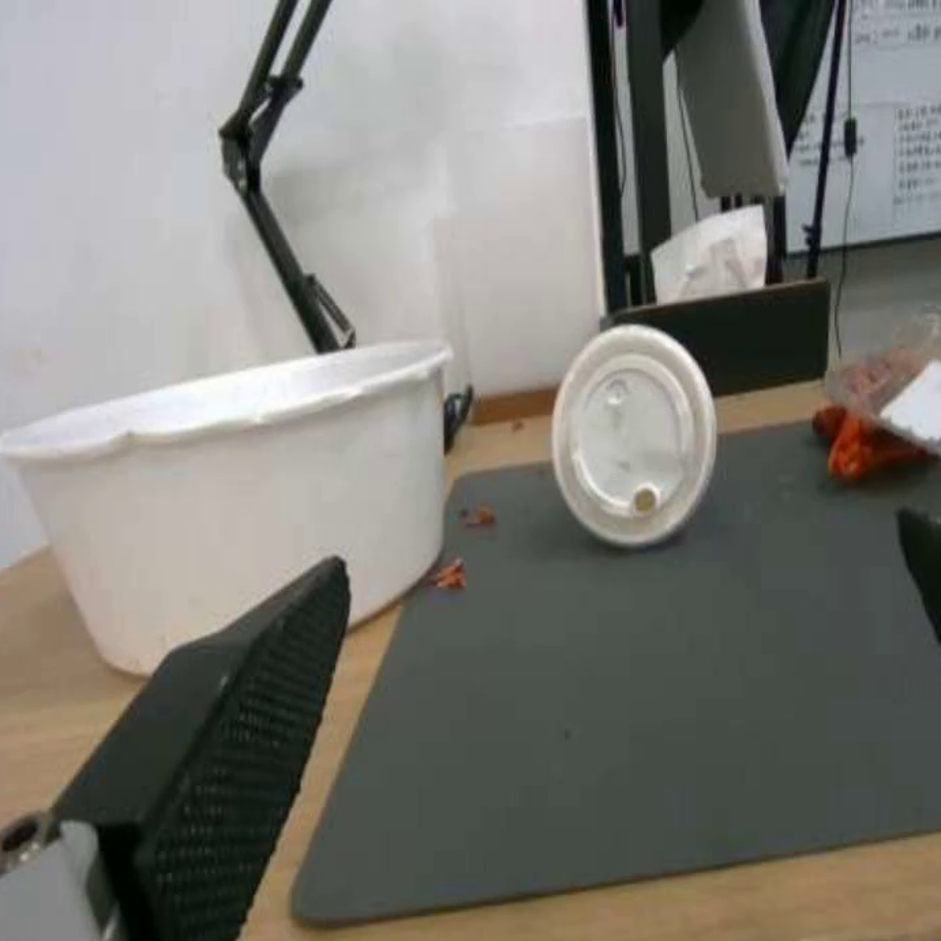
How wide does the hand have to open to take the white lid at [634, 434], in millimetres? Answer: 84 mm.
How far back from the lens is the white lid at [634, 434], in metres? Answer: 0.343 m.
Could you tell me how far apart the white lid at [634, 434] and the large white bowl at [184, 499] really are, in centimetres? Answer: 20.6 cm.
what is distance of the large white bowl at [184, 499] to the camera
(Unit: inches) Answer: 10.6 in.
